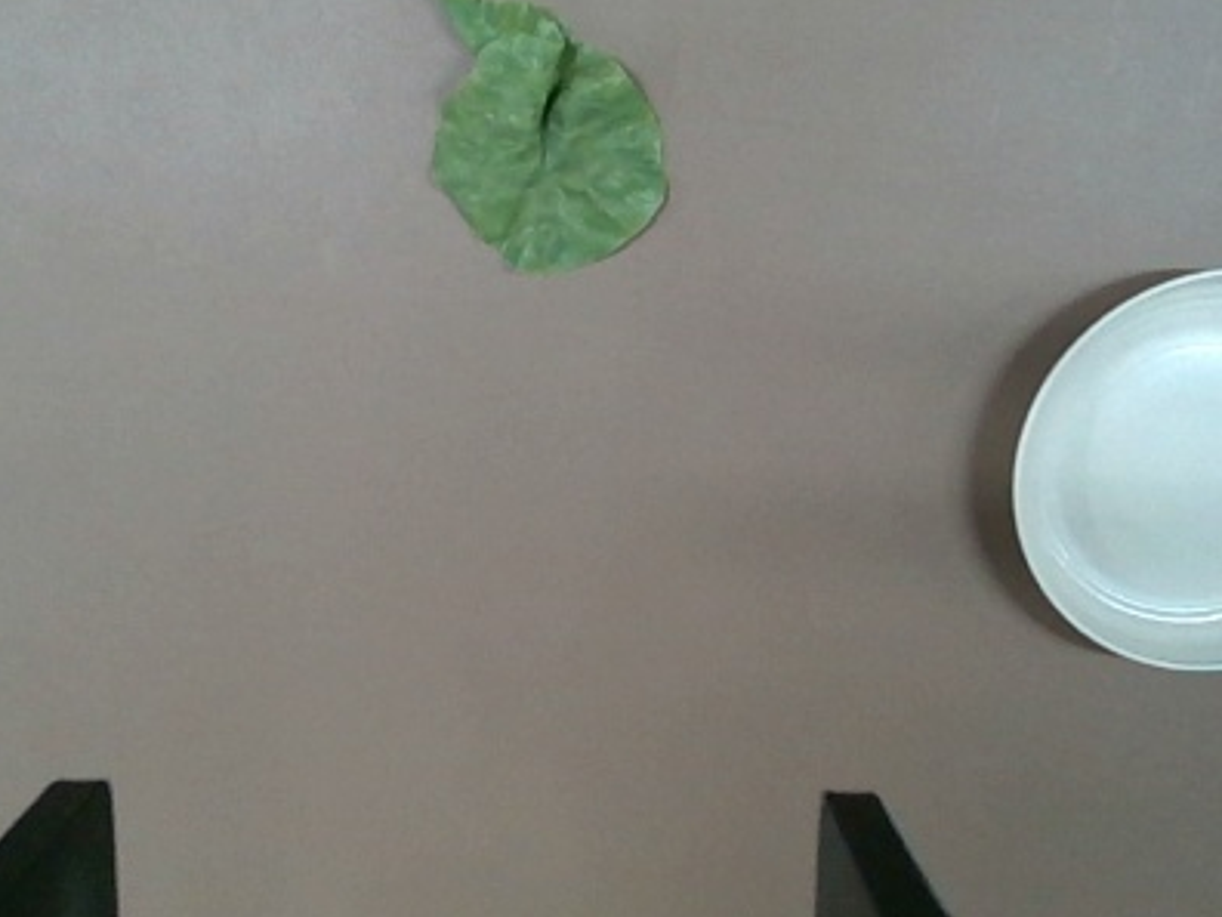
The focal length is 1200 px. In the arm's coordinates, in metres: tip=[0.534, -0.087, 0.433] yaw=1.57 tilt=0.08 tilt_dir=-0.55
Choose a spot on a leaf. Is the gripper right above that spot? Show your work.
Leaf: pixel (550, 140)
Spot straight below the gripper: (560, 387)
Gap right in the image: about -0.002 m
Gap up in the image: about 0.120 m
Image right, in the arm's axes = (cos(yaw), sin(yaw)) = (cos(1.57), sin(1.57)) = (0.001, 1.000)
Image up, in the arm's axes = (-sin(yaw), cos(yaw)) = (-1.000, 0.001)
Move = gap right * image right + gap up * image up = -0.002 * (0.001, 1.000) + 0.120 * (-1.000, 0.001) = (-0.120, -0.002) m
Target = tip + move = (0.534, -0.087) + (-0.120, -0.002) = (0.414, -0.089) m
Distance to move = sqrt((-0.120)^2 + (-0.002)^2) = 0.120 m
Lined up (within 0.02 m)? 0.120 >= 0.02, so no
